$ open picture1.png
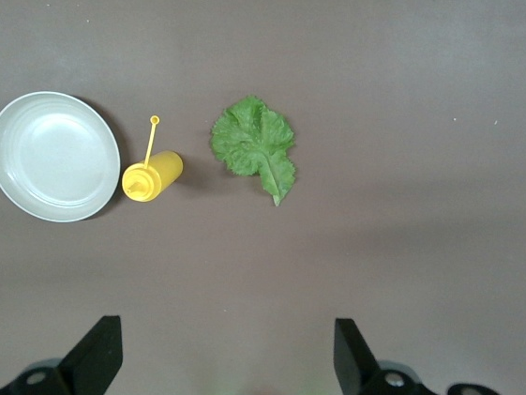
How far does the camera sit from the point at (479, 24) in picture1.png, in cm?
53.3
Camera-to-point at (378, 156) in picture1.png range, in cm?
57.7
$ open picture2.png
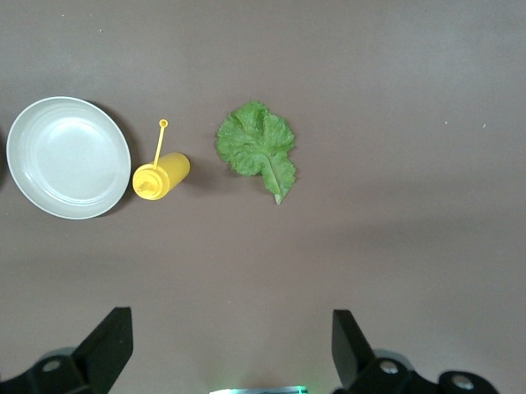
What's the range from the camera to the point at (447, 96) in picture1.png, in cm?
55.7
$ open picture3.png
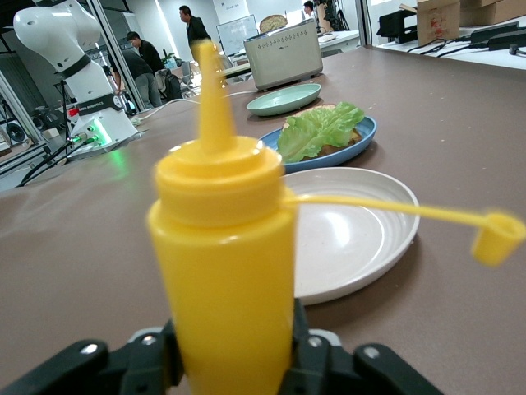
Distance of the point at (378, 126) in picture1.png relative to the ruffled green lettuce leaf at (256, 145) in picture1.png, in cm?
19.2
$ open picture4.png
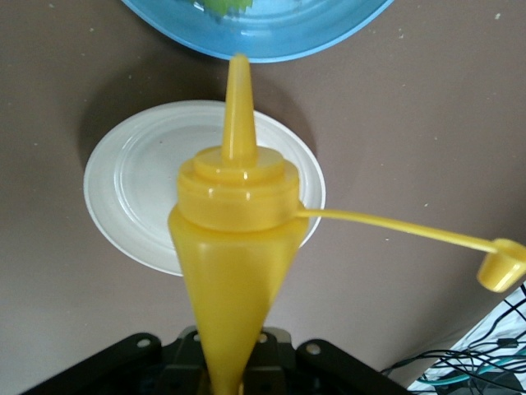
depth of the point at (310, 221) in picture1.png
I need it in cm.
60.1
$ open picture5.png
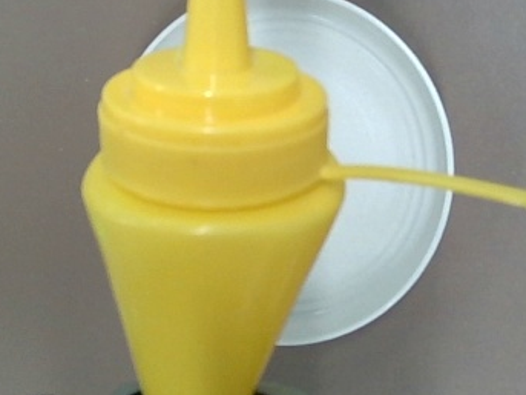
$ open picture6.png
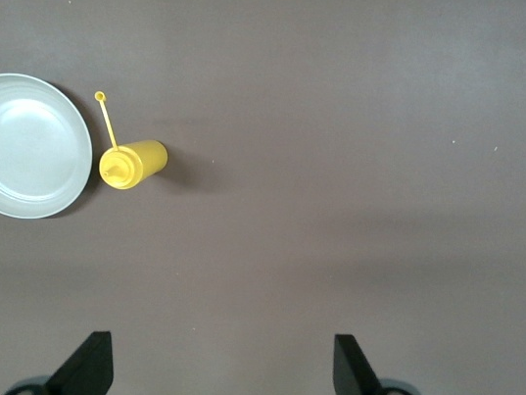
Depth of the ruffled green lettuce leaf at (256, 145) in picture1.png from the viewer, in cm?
55.2
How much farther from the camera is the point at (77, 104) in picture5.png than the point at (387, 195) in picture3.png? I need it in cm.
8.5
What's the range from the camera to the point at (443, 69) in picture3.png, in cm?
73.3
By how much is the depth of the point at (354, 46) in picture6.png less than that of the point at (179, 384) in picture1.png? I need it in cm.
14.4
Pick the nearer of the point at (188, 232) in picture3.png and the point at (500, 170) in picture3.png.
point at (188, 232) in picture3.png
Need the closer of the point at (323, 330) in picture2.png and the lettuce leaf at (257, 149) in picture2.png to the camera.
lettuce leaf at (257, 149) in picture2.png
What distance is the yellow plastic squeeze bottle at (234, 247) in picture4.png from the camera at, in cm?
9.4
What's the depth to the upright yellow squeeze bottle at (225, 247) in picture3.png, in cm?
8.3
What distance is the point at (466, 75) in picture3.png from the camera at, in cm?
64.0
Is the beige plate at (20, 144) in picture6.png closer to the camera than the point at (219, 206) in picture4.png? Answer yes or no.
no
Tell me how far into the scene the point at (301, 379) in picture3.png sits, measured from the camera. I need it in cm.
8.9
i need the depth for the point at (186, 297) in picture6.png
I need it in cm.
59.2
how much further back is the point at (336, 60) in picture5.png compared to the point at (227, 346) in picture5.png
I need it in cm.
22.6
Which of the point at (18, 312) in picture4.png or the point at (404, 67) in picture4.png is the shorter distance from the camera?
point at (404, 67) in picture4.png
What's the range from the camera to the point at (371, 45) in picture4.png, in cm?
22.2
